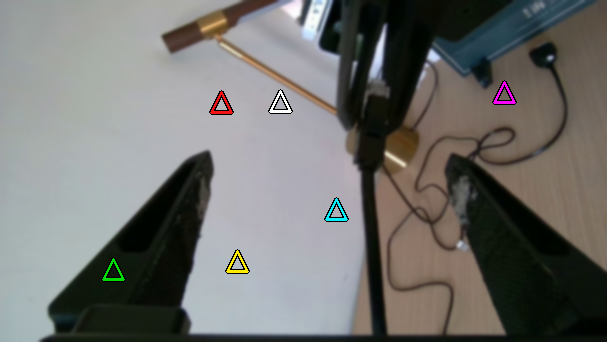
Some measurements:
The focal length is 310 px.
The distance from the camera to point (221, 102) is 58 centimeters.
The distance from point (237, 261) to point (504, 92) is 52 centimeters.
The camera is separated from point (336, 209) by 62 centimeters.
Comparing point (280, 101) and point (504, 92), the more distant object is point (280, 101).
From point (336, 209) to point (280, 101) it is 25 centimeters.
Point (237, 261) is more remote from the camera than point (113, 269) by 43 centimeters.
